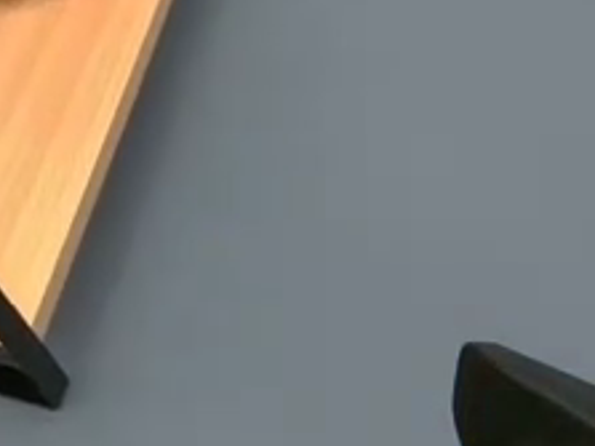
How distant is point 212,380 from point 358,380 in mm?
48

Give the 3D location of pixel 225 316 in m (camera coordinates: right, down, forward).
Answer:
(-0.026, 0.033, 0.302)

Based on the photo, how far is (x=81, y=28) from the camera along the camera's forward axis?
32.1 centimetres

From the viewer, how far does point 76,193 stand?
0.911 feet

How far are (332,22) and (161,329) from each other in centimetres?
15.8

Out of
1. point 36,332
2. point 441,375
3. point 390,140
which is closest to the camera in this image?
point 36,332

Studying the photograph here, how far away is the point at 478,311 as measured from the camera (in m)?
0.303

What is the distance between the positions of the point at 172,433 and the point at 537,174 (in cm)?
16.0

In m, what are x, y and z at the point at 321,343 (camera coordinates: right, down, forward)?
(0.007, 0.040, 0.297)

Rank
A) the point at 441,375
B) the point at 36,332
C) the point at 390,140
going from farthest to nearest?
the point at 390,140
the point at 441,375
the point at 36,332

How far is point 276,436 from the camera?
0.913 feet

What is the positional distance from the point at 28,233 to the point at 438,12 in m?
0.203

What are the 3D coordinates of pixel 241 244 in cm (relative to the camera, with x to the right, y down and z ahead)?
(-2.2, 0.8, 31.9)

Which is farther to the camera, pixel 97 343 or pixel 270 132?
pixel 270 132

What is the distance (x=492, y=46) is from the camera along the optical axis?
0.367 m

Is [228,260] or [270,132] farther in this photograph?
[270,132]

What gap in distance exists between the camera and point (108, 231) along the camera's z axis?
0.323 m

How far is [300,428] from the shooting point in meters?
0.280

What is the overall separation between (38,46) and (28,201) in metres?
0.073

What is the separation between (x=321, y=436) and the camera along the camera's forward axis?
0.278m

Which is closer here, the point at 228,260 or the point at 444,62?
the point at 228,260

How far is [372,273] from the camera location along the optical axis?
0.311 meters

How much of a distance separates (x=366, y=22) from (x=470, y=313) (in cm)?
14.0
